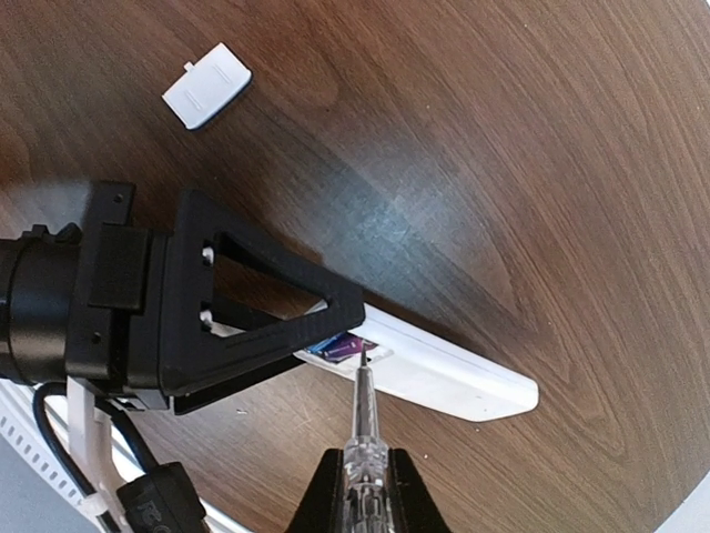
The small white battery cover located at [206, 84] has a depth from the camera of 0.192 m.
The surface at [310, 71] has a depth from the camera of 0.201 m.
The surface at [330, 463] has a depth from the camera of 0.080 m.
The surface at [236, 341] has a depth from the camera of 0.106 m.
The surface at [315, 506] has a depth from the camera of 0.064 m.
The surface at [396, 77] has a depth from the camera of 0.207 m.
